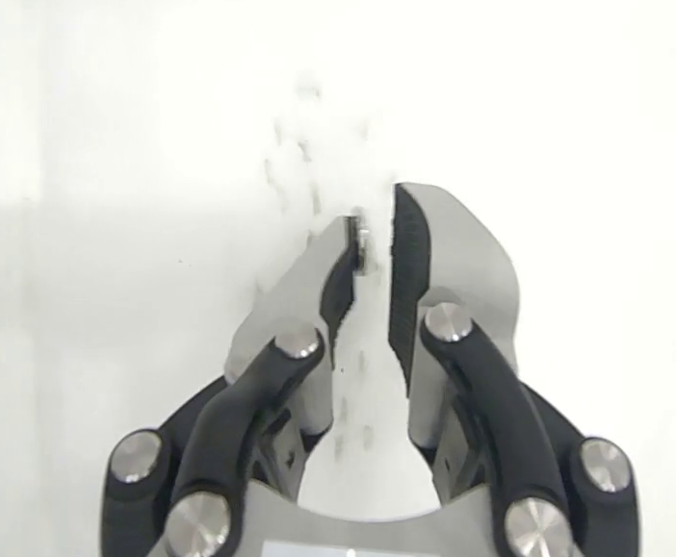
Work out which of the surface at (354, 200) and the surface at (611, 155) is closer to the camera. Reply in plain English. -> Should be the surface at (354, 200).
Give me the range from the camera to the table located at (114, 20). Reply in plain English. -> Around 0.125 metres.
In this picture, how far from the camera is the surface at (54, 289)? Reply in plain English. -> Maybe 0.129 metres.
What's the z-distance of the surface at (675, 290) from the camera? Reply in plain English. -> Approximately 0.181 metres.
Can you tell if the surface at (226, 449) is more than 0.04 metres away from the camera? -> Yes.
Say how far the surface at (396, 104) is from the table located at (114, 20). Reply in plain English. -> Best guess: 0.089 metres.
